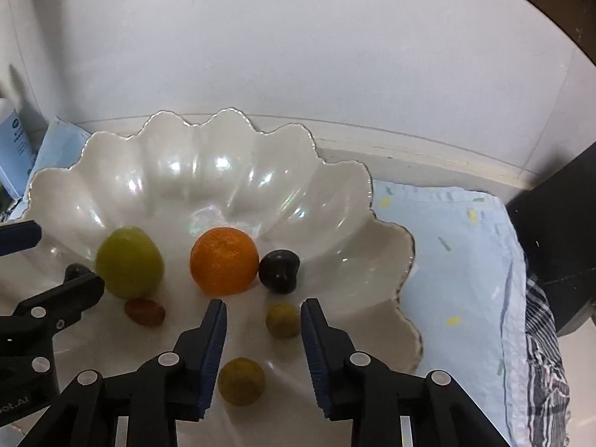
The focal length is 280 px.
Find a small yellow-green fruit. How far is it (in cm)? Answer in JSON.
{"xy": [282, 320], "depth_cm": 16.2}
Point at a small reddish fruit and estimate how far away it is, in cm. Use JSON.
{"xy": [144, 311], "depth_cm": 16.3}
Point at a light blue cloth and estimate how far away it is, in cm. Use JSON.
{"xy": [458, 246], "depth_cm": 20.8}
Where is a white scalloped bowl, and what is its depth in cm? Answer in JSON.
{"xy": [214, 155], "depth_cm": 23.0}
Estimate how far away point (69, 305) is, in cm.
10.3
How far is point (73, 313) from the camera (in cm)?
10.5
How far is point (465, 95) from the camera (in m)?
0.19
